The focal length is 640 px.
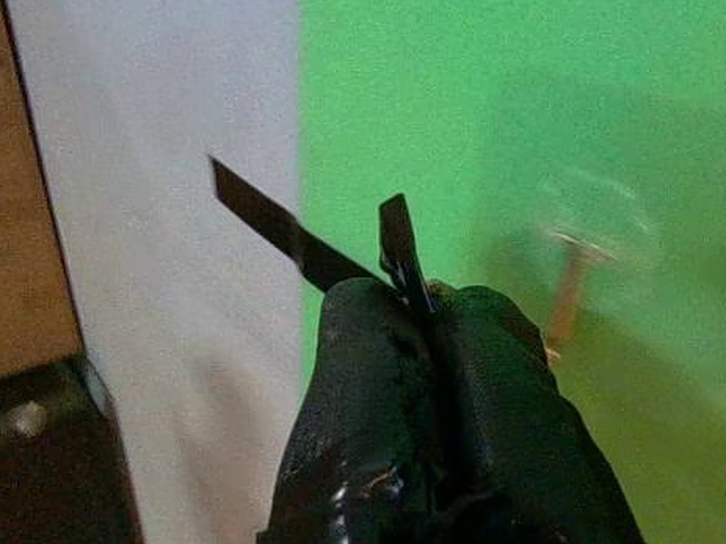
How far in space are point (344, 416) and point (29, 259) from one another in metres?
0.54

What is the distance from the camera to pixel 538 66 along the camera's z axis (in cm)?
10.2

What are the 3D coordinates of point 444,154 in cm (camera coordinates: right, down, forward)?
(1.6, -2.4, 12.7)

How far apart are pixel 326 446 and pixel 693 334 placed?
6.1 cm

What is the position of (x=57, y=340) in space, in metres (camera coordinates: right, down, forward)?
(-0.274, 0.061, 0.572)

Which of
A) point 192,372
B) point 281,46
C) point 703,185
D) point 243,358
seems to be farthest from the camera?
point 192,372

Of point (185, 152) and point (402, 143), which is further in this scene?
point (185, 152)

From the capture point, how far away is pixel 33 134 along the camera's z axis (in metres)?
0.49

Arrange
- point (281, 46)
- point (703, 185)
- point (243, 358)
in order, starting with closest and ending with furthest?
point (703, 185)
point (281, 46)
point (243, 358)

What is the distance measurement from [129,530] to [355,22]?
0.63 m

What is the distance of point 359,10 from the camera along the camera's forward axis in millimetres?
136

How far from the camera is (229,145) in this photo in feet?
0.70

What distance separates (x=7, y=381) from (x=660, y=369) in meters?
0.61

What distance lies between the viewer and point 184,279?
299 millimetres

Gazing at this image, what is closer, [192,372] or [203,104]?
[203,104]

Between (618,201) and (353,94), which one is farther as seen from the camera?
(353,94)

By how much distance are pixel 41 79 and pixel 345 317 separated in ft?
1.40

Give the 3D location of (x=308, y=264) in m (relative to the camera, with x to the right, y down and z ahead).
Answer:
(-0.017, -0.002, 0.194)

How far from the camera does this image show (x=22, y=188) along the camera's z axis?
501 millimetres

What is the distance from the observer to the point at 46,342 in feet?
1.86

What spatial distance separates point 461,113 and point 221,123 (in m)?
0.12

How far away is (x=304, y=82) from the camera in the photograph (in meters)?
0.16

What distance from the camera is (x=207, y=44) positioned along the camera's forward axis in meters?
0.20
